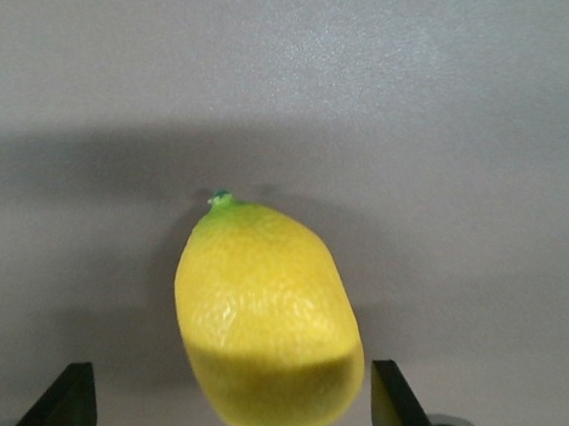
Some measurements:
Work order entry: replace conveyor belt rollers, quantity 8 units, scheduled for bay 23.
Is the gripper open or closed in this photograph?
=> The gripper is open.
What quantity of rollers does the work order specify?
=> The work order specifies 8 units.
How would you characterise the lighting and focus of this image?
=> Dim lighting with soft shadows and slightly soft focus
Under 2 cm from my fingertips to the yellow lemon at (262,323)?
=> no
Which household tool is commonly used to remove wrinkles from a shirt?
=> A clothes iron
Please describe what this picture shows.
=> The picture shows a yellow lemon with a green tip on a plain grey surface, with two dark gripper fingers visible at the lower edge.
